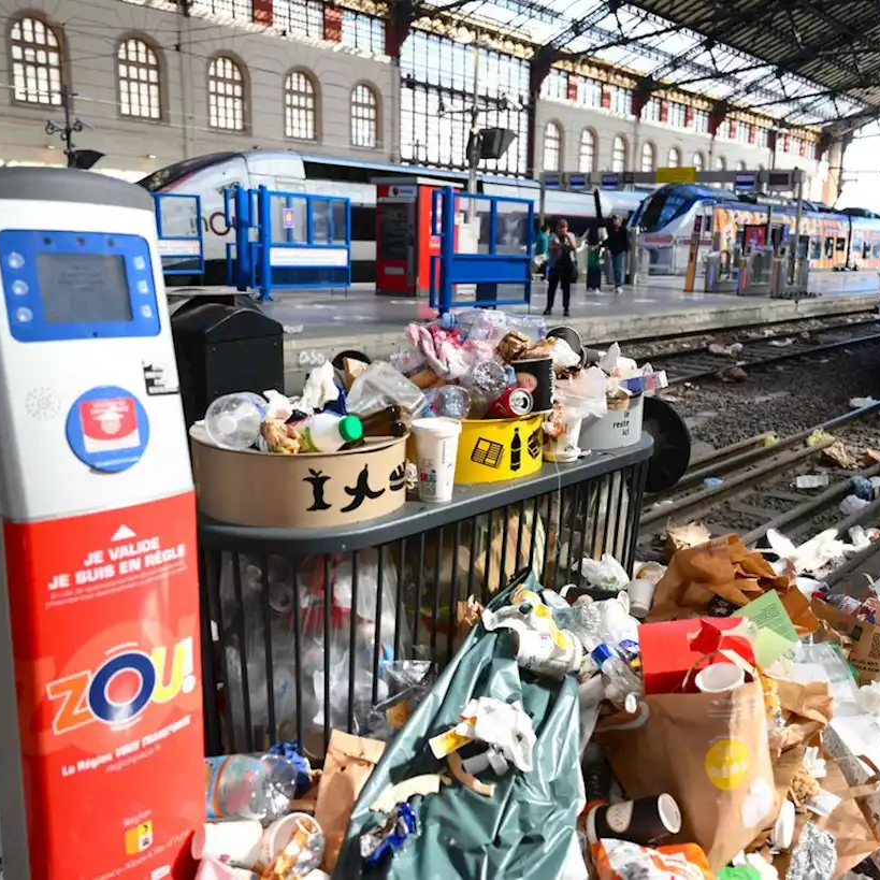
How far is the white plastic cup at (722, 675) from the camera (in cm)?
206.1
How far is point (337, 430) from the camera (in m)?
2.080
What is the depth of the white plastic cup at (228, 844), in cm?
182.1
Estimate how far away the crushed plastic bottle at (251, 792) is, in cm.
197.6
